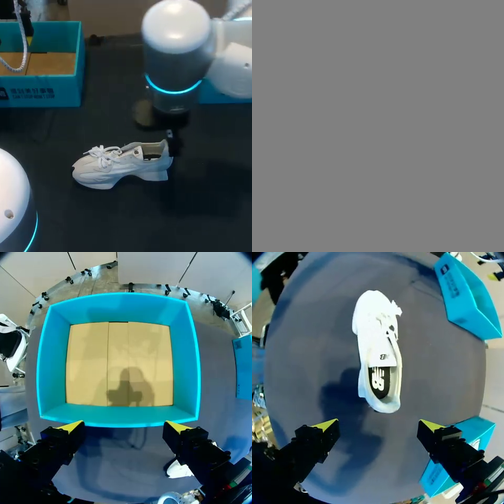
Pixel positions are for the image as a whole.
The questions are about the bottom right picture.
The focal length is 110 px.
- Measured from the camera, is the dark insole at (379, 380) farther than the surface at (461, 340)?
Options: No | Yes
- No
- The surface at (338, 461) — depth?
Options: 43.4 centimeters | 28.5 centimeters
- 28.5 centimeters
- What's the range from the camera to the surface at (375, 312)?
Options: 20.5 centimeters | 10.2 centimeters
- 20.5 centimeters
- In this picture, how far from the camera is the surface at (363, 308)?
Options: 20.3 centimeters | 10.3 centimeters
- 20.3 centimeters
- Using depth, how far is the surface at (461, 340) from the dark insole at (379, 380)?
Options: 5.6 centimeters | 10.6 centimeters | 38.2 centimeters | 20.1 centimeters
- 38.2 centimeters
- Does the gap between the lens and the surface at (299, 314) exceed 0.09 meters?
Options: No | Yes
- Yes
